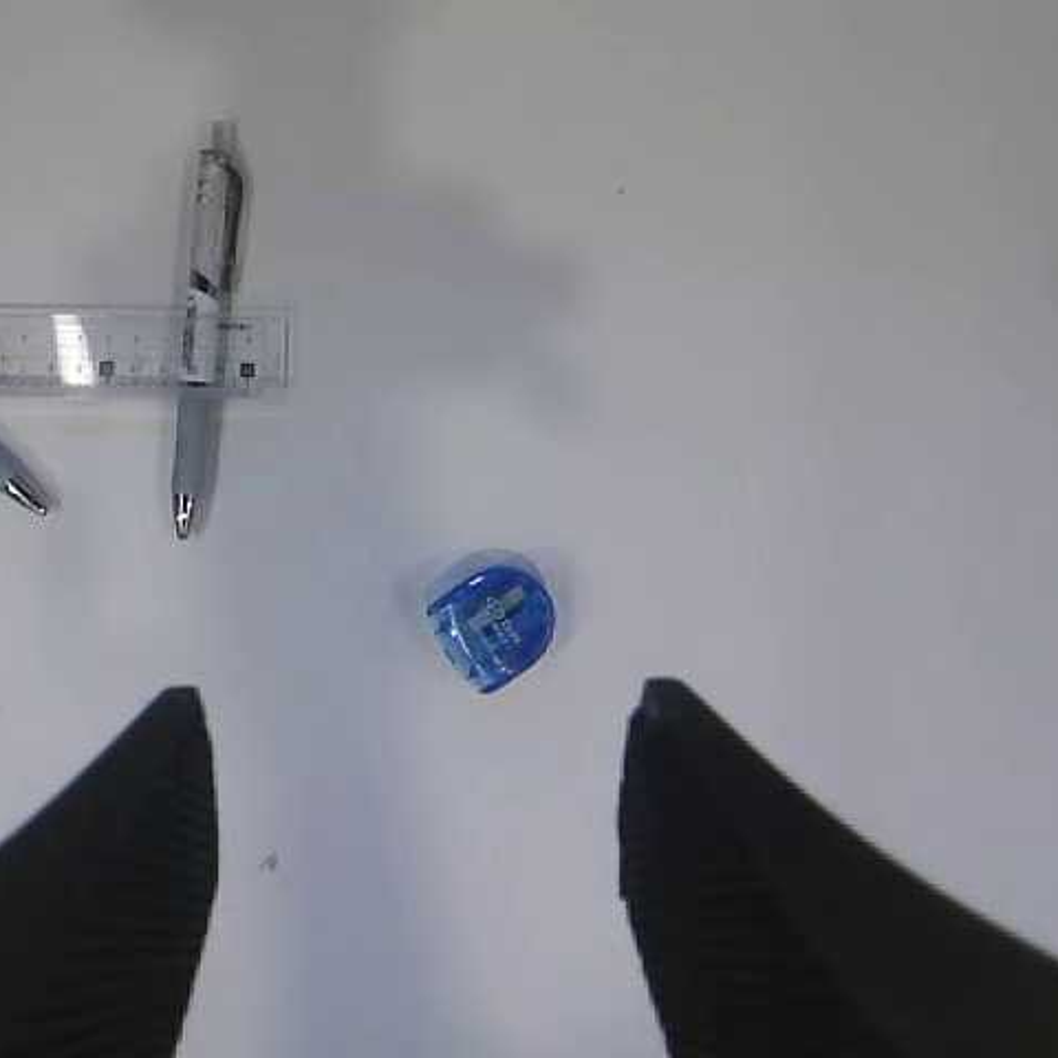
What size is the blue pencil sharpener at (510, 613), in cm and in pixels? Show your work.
True span: about 4.0 cm
Endpoints: (447, 656), (546, 590)
Apparent span = sqrt((546 - 447)^2 + (656 - 590)^2) = 119 px
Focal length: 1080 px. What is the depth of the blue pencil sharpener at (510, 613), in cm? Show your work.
Distance = focal length * true span / apparent span = 1080 * 4.0 / 119 = 36.3 cm
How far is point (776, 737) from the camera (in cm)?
36.8
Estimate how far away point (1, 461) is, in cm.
38.8
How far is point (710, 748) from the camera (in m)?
0.10
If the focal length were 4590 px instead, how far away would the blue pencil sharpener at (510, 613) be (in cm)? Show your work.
Distance = focal length * true span / apparent span = 4590 * 4.0 / 119 = 154.3 cm
